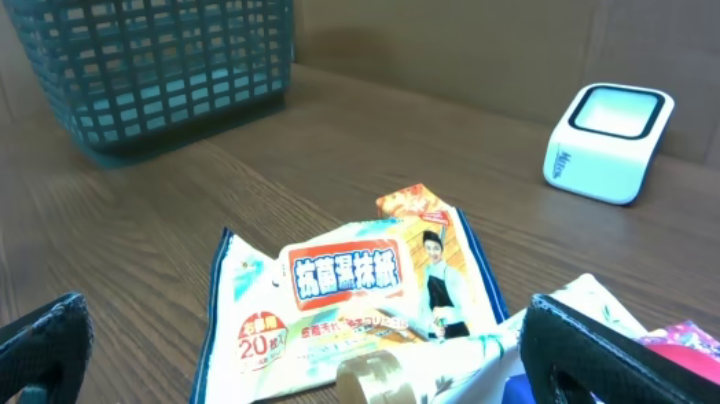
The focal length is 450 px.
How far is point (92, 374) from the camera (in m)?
0.308
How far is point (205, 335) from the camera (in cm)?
33.2
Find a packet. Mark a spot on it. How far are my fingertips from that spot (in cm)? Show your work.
Where the fingertips would meet: at (303, 318), depth ~ 9.5 cm
Packet: at (318, 307), depth ~ 30.3 cm
Ahead = object depth - fingertip depth = 30.3 - 9.5 = 20.8 cm
Right of the fingertips ~ 1.0 cm
Down from the fingertips ~ 6.9 cm
Straight-line distance = sqrt(ahead**2 + right**2 + down**2) = sqrt(20.8**2 + 1.0**2 + 6.9**2) = 21.9 cm
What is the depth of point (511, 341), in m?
0.247
